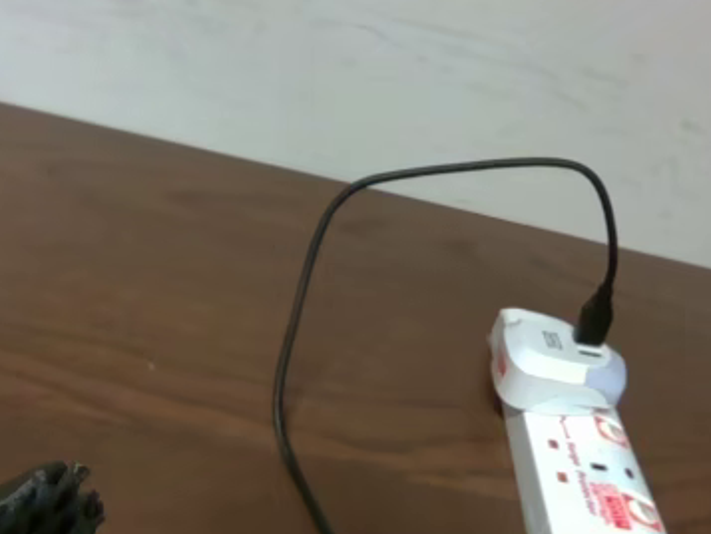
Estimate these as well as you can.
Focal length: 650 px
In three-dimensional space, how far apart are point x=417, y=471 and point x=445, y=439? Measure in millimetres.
30 millimeters
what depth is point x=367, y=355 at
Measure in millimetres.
400 millimeters
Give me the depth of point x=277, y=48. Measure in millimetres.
569 millimeters
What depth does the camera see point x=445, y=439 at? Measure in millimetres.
348 millimeters
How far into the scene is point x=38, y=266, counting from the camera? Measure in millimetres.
411 millimeters
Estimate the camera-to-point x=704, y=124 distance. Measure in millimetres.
582 millimeters
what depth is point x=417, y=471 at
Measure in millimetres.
325 millimeters
